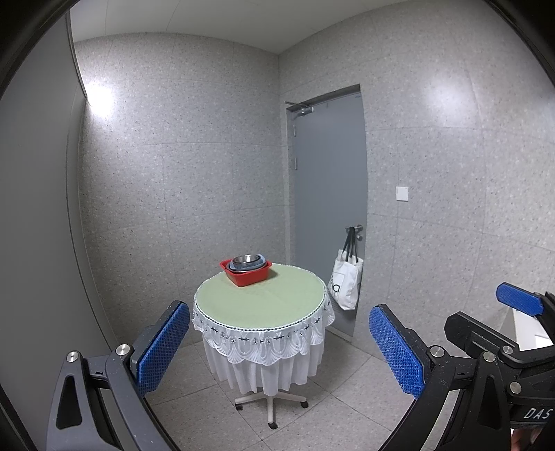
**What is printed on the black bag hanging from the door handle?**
The bag is white, not black.

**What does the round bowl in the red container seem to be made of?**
It seems to be made of shiny metal, probably stainless steel.

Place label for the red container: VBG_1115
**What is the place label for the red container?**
The place label for the red container is VBG_1115.

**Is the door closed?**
Yes, it's closed.

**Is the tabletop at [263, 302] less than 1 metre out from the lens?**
yes

